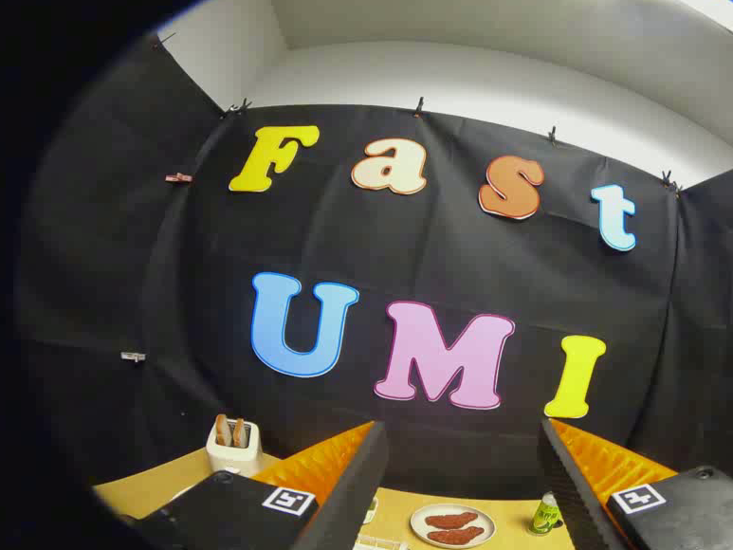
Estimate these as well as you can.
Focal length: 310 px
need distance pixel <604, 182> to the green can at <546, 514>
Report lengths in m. Straight-line distance, pixel <604, 182> to the green can at <546, 514>: 1.12 m.
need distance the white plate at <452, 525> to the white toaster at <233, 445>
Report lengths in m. Straight-line distance, the white plate at <452, 525> to the white toaster at <233, 445>: 0.54 m.
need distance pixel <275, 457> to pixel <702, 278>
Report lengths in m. Straight-line distance, pixel <275, 457> to pixel <702, 278>: 1.51 m.
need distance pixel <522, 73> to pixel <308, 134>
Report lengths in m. Straight-line distance, pixel <522, 73> to pixel <308, 134>: 0.99 m.
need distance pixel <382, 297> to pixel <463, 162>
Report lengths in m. Straight-line distance, pixel <382, 297> to pixel <463, 162>: 0.51 m.
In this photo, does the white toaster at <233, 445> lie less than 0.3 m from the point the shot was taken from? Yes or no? No
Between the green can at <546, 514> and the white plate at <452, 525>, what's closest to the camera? Depth-wise, of the green can at <546, 514> and the white plate at <452, 525>, the nearer is the green can.
